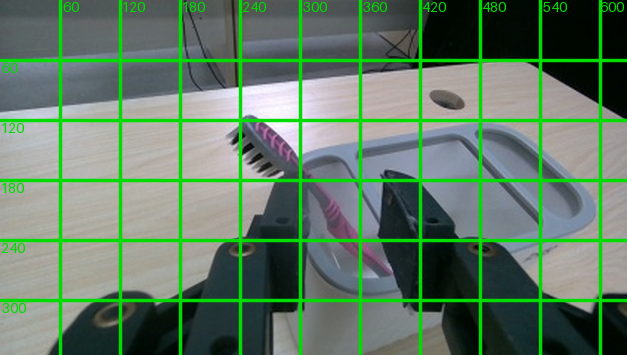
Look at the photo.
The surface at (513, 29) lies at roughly 117.1 centimetres from the camera.
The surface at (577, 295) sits 25.1 centimetres from the camera.
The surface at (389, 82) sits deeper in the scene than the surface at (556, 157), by 7.9 centimetres.
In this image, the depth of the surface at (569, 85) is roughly 108.8 centimetres.
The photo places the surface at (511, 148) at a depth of 19.0 centimetres.
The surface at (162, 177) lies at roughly 27.9 centimetres from the camera.
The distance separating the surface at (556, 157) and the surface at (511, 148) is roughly 25.2 centimetres.
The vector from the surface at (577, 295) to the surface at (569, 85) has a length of 115.0 centimetres.
